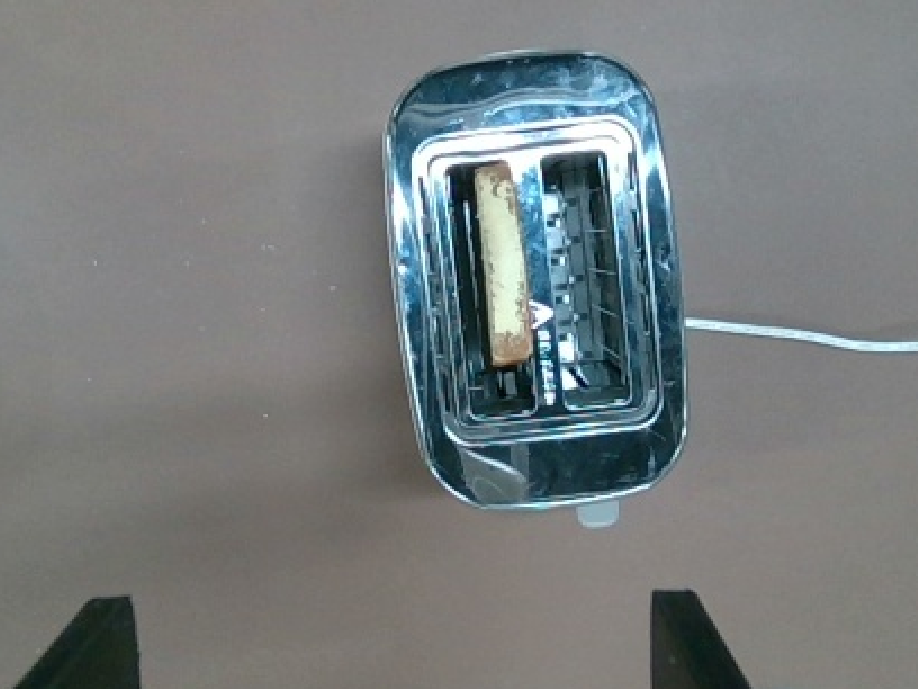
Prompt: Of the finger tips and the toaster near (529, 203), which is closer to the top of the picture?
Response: The toaster near (529, 203).

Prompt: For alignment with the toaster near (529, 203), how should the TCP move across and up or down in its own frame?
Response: Right by 0.056 m, then up by 0.071 m.

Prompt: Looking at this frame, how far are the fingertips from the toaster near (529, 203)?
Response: 0.341 m.

